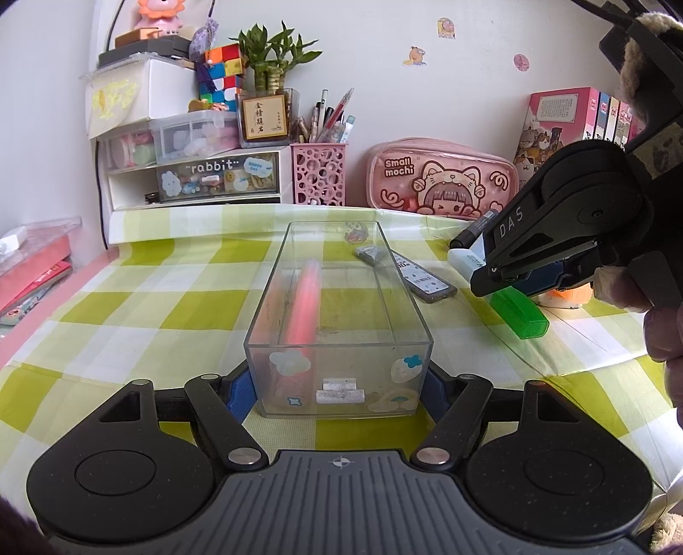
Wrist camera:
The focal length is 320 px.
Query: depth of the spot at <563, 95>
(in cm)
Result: 30.4 centimeters or so.
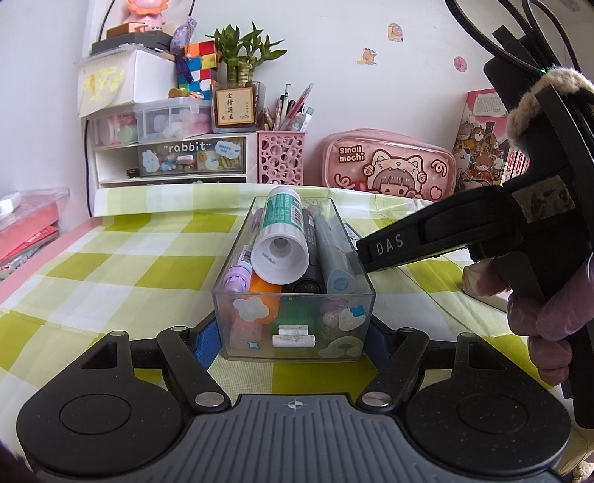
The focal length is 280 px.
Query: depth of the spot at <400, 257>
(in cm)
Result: 12.2 centimeters or so.
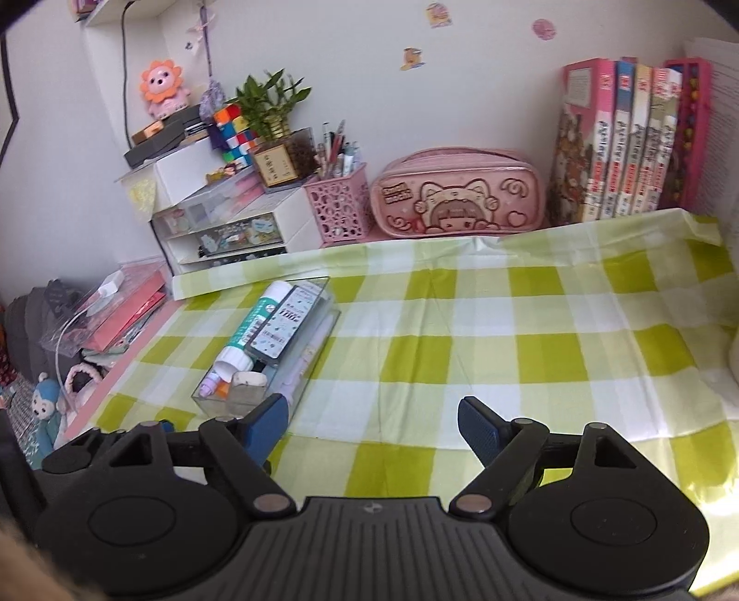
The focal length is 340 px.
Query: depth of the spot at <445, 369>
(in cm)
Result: 26.6 centimeters or so.
